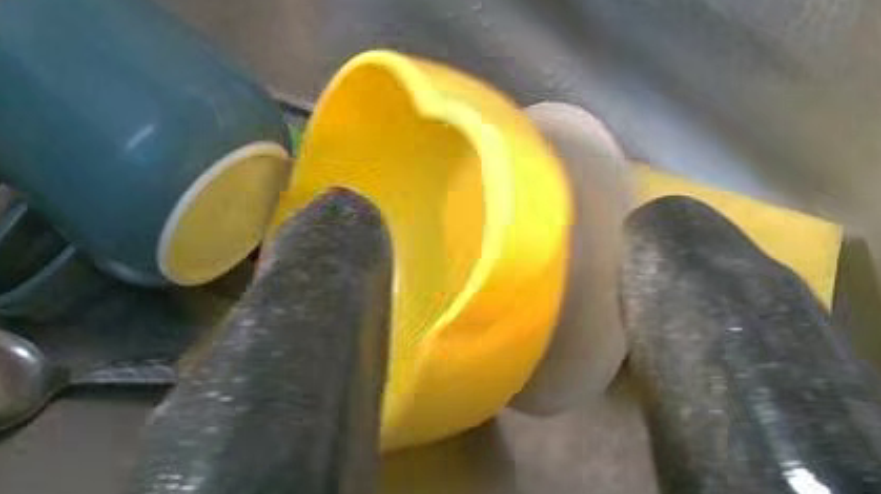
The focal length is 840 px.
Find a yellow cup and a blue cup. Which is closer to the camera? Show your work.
Yellow cup: at (459, 316), depth ≈ 19.3 cm
Blue cup: at (137, 150), depth ≈ 24.5 cm
Compare the depths: 19.3 < 24.5
Closer: yellow cup
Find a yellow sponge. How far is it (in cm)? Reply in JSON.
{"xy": [800, 242], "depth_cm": 28.2}
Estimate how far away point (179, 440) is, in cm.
5.9
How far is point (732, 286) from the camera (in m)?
0.076
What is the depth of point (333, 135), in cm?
26.8
